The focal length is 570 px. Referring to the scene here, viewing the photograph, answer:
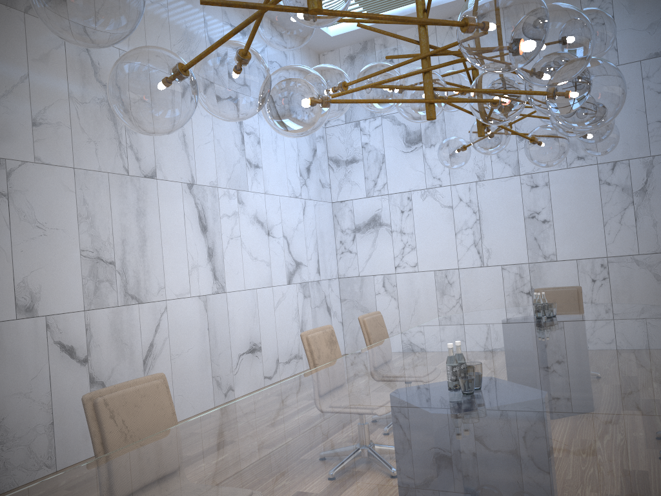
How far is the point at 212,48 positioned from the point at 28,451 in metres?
3.96

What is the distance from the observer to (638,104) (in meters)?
7.43

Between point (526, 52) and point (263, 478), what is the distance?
4.95ft

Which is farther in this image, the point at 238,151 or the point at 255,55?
the point at 238,151

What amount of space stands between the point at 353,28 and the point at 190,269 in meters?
4.73

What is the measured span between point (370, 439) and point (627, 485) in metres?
0.82

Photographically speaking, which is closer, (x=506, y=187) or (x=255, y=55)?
(x=255, y=55)

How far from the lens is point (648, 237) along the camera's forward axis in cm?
740

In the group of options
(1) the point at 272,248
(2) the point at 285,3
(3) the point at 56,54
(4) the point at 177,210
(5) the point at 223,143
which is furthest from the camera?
(1) the point at 272,248

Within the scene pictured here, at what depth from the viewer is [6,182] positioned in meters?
4.44

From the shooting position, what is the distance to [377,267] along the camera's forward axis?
29.9 ft

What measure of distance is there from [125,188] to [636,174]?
20.6ft

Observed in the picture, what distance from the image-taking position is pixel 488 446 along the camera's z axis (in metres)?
1.80

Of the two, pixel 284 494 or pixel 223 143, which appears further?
pixel 223 143

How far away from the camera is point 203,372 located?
20.5 feet

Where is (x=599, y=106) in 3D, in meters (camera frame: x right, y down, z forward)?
(0.99, -0.52, 2.10)

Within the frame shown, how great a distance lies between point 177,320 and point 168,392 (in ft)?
10.7

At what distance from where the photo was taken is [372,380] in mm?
2982

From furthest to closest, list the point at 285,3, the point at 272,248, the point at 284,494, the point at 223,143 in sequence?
1. the point at 272,248
2. the point at 223,143
3. the point at 285,3
4. the point at 284,494

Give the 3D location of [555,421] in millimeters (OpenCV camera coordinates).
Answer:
(785, 605, 1997)

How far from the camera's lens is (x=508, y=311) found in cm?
579

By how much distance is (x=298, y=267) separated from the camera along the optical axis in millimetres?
8294

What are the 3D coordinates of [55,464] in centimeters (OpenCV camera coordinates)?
(-220, 173, 459)
